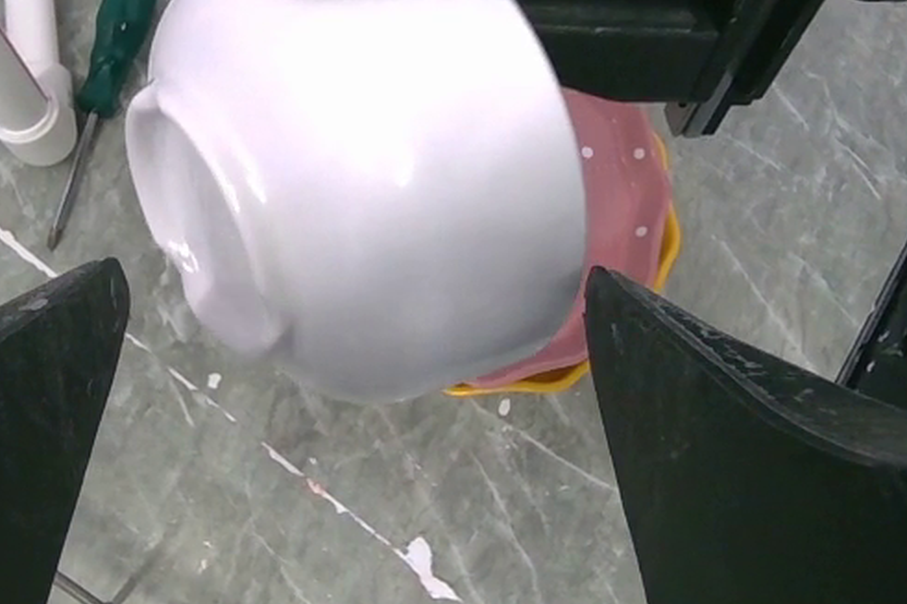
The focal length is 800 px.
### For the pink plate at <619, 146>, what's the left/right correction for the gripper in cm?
right by 12.6

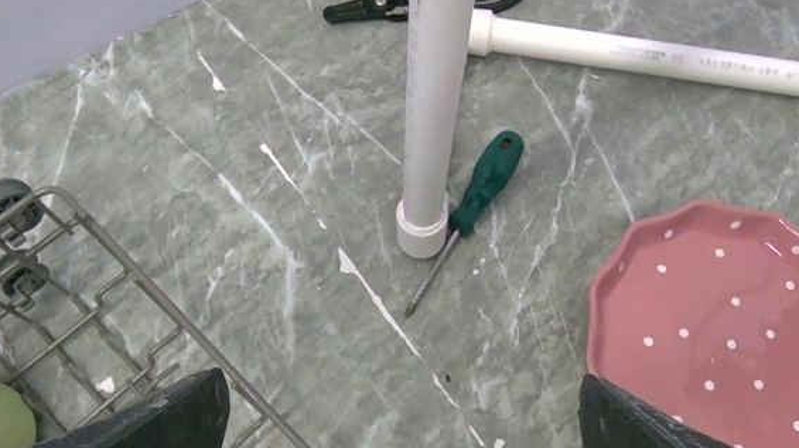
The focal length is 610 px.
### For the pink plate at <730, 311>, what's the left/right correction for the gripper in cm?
right by 20.0

